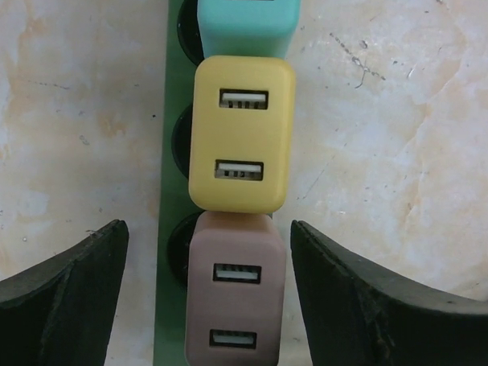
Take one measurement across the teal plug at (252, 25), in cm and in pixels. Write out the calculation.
Physical span ≈ 2.4 cm
Edge pixels: (198, 25), (297, 25)
Span in pixels = 297 − 198 = 99 px
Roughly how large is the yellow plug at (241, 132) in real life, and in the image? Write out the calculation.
Physical span ≈ 3.9 cm
Edge pixels: (236, 211), (246, 57)
Span in pixels = √((246 − 236)² + (211 − 57)²) = 154 px
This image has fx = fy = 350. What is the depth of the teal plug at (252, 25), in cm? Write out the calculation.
Distance from the camera = focal length × physical span ÷ span in pixels = 350 × 2.4 ÷ 99 = 8.5 cm
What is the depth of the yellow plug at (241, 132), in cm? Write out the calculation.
Distance from the camera = focal length × physical span ÷ span in pixels = 350 × 3.9 ÷ 154 = 8.9 cm
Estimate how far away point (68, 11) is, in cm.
16.5
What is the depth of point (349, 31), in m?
0.155
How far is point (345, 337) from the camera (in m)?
0.091
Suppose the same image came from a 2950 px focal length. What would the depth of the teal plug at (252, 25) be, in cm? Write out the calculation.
Distance from the camera = focal length × physical span ÷ span in pixels = 2950 × 2.4 ÷ 99 = 71.5 cm
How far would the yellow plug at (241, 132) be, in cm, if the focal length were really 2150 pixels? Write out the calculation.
Distance from the camera = focal length × physical span ÷ span in pixels = 2150 × 3.9 ÷ 154 = 54.4 cm
